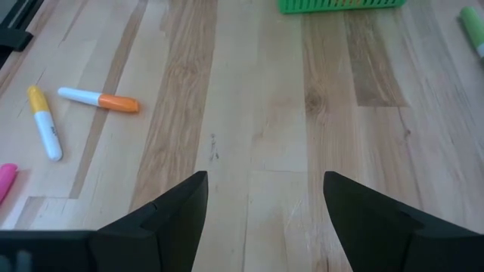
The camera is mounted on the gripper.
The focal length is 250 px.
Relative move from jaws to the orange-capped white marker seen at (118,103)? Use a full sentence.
The arm brings its fingertips to the orange-capped white marker seen at (118,103) by translating the gripper 4.7 in left, 0.3 in up and 4.5 in forward.
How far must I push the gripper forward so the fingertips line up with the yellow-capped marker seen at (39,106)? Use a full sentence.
The fingertips would draw level with the yellow-capped marker seen at (39,106) after a forward move of 4.7 in.
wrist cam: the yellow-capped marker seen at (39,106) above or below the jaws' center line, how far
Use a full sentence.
The up/down move of the end effector in its own frame that lines it up with the yellow-capped marker seen at (39,106) is 0.2 in up.
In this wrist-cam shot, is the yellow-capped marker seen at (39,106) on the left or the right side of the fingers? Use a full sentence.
For alignment with the yellow-capped marker seen at (39,106), the direction of travel is left.
